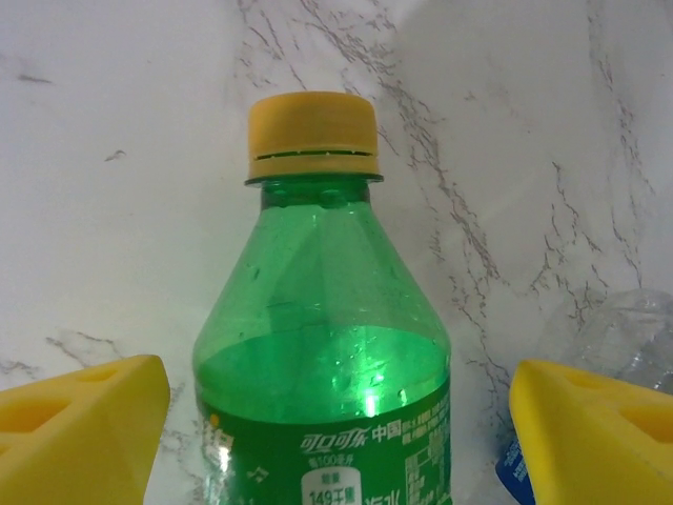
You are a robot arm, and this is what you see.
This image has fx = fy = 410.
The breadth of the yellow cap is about 1.7 cm.
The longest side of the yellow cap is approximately 2.8 cm.
